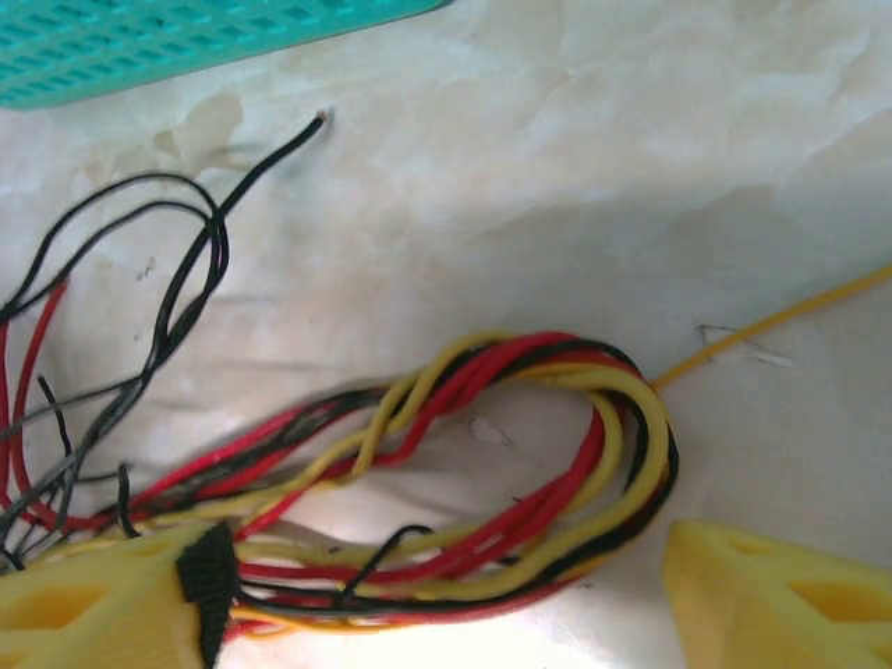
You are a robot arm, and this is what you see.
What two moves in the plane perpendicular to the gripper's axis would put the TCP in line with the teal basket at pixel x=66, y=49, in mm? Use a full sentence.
To line the gripper up with the teal basket at pixel x=66, y=49 in its own frame, it should move 102 mm left and 79 mm up.
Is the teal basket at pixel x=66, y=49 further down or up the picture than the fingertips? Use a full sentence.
The teal basket at pixel x=66, y=49 is further up in the picture.
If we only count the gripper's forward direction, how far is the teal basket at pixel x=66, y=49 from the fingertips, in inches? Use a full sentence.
The along-axis distance from the fingertips to the teal basket at pixel x=66, y=49 works out to 3.8 in.
